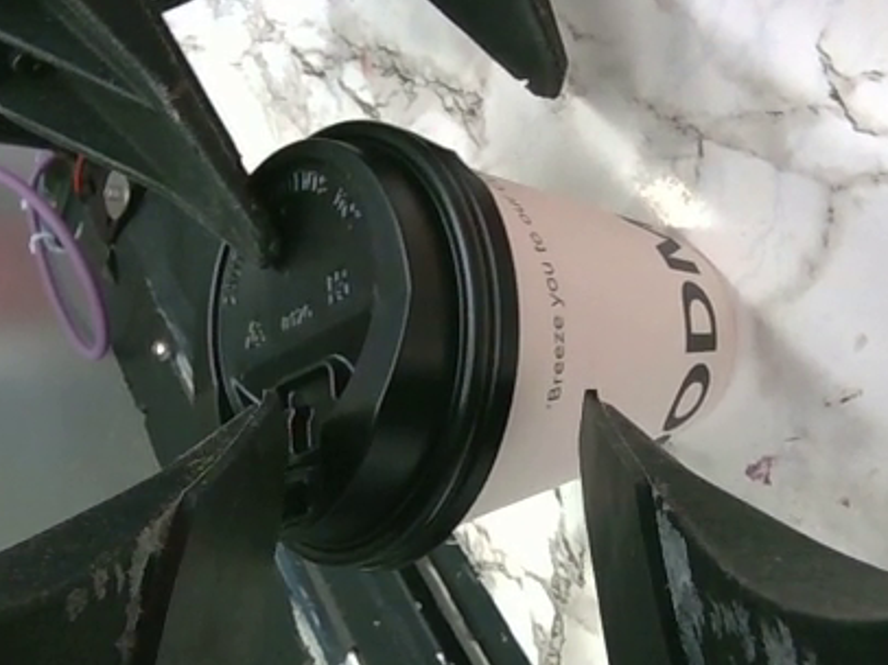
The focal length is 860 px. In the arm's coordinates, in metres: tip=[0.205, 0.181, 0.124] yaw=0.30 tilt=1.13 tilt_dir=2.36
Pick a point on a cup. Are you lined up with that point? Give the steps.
Cup: at (431, 327)
Spot straight below the gripper: (430, 424)
Error right in the image ≈ 0.005 m
Error up in the image ≈ 0.016 m
Image right, in the arm's axes = (cos(yaw), sin(yaw)) = (cos(0.30), sin(0.30)) = (0.955, 0.296)
Image up, in the arm's axes = (-sin(yaw), cos(yaw)) = (-0.296, 0.955)
Move = error right × image right + error up × image up = 0.005 × (0.955, 0.296) + 0.016 × (-0.296, 0.955) = (0.000, 0.017) m
Goal = tip + move = (0.205, 0.181) + (0.000, 0.017) = (0.205, 0.198) m
Distance to move = √(0.000² + 0.017²) = 0.017 m
Lined up (within 0.02 m)? 0.017 < 0.02, so yes
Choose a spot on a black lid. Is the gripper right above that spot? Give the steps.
Black lid: at (379, 327)
Spot straight below the gripper: (430, 424)
Error right in the image ≈ -0.003 m
Error up in the image ≈ 0.017 m
Image right, in the arm's axes = (cos(yaw), sin(yaw)) = (cos(0.30), sin(0.30)) = (0.955, 0.296)
Image up, in the arm's axes = (-sin(yaw), cos(yaw)) = (-0.296, 0.955)
Move = error right × image right + error up × image up = -0.003 × (0.955, 0.296) + 0.017 × (-0.296, 0.955) = (-0.008, 0.015) m
Goal = tip + move = (0.205, 0.181) + (-0.008, 0.015) = (0.197, 0.196) m
Distance to move = √((-0.008)² + 0.015²) = 0.017 m
Lined up (within 0.02 m)? 0.017 < 0.02, so yes
